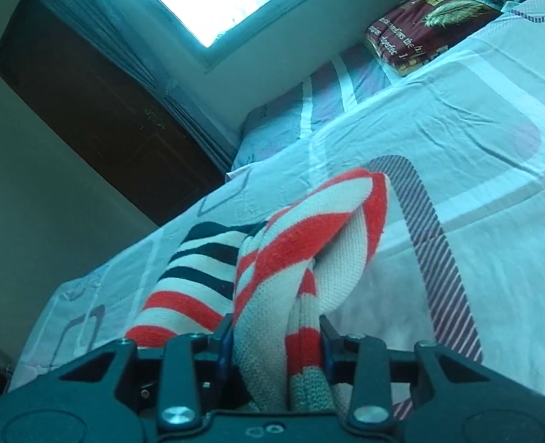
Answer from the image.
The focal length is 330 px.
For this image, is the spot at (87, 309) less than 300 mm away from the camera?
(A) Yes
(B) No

B

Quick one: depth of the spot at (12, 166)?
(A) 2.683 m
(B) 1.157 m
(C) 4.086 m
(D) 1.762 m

D

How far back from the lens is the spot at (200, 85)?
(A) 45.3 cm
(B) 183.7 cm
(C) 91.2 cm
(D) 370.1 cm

B

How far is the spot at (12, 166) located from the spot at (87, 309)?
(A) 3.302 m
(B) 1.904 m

B

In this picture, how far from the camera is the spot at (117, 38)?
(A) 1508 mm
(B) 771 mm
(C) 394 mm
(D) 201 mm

A

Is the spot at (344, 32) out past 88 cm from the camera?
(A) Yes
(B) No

A

